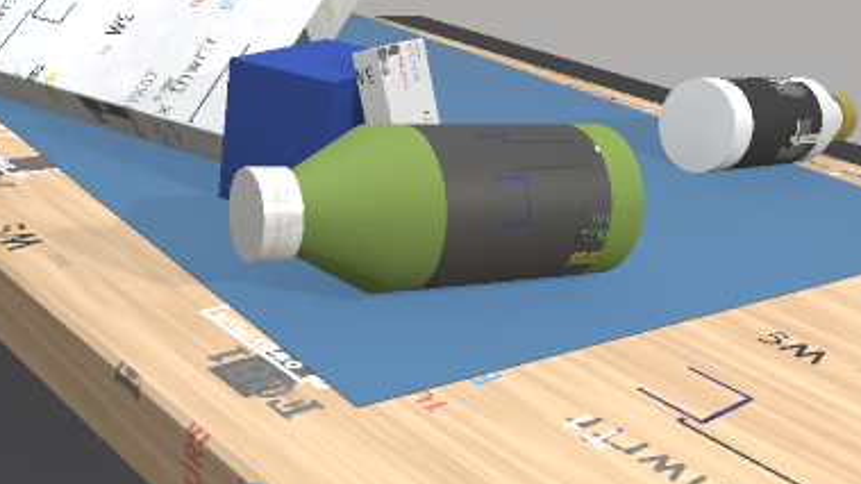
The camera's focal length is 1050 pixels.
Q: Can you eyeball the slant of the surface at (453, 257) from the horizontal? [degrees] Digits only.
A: 74
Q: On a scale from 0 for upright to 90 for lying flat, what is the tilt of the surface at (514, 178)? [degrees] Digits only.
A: 38
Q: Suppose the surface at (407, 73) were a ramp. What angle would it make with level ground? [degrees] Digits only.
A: 69
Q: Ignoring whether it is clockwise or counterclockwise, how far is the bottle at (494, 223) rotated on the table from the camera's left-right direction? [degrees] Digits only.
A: 30
